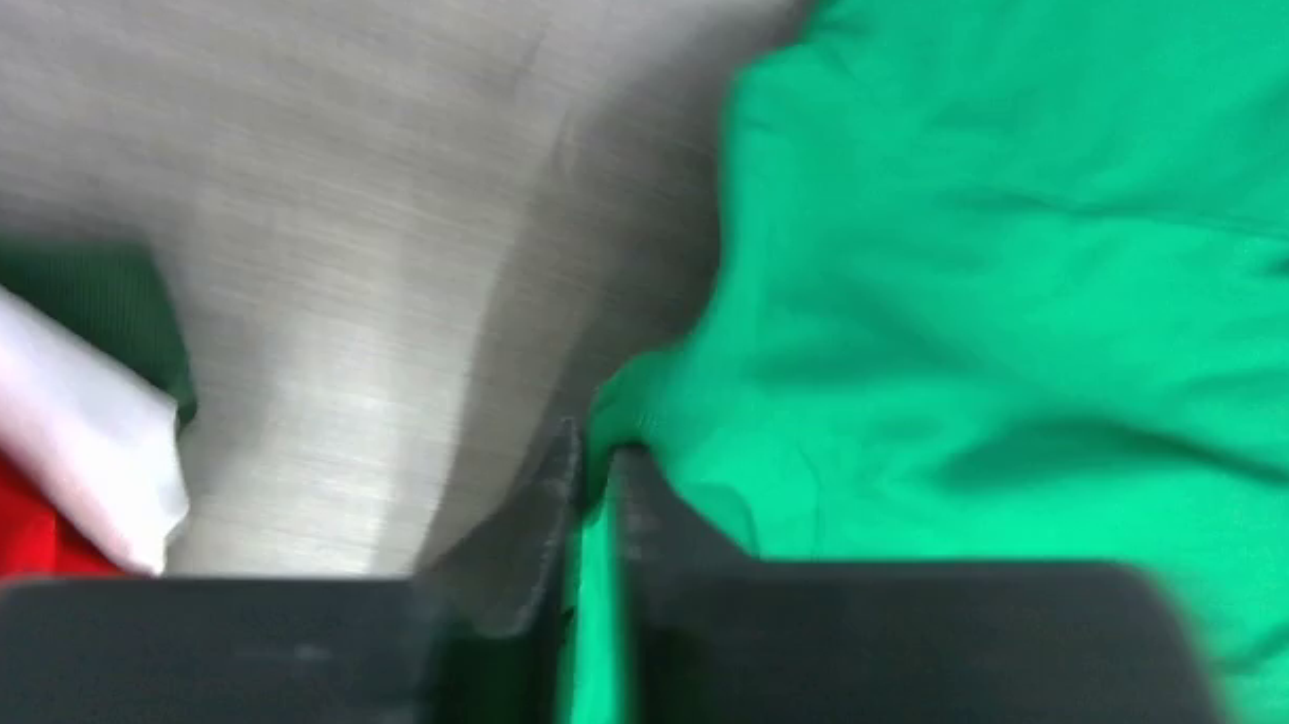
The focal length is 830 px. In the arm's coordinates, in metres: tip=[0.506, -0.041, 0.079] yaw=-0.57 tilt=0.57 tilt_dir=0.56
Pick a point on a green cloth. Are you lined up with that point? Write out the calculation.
Green cloth: pixel (993, 333)
Spot straight below the gripper: (533, 326)
Offset right in the picture ≈ 0.117 m
Offset up in the picture ≈ -0.005 m
Picture right, in the arm's axes = (cos(yaw), sin(yaw)) = (cos(-0.57), sin(-0.57)) = (0.842, -0.540)
Picture up, in the arm's axes = (-sin(yaw), cos(yaw)) = (0.540, 0.842)
Move = offset right * picture right + offset up * picture up = 0.117 * (0.842, -0.540) + (-0.005) * (0.540, 0.842) = (0.096, -0.067) m
Goal = tip + move = (0.506, -0.041) + (0.096, -0.067) = (0.602, -0.108) m
Length of the move = sqrt(0.096^2 + (-0.067)^2) = 0.117 m
Lined up (within 0.02 m)? 0.117 >= 0.02, so no
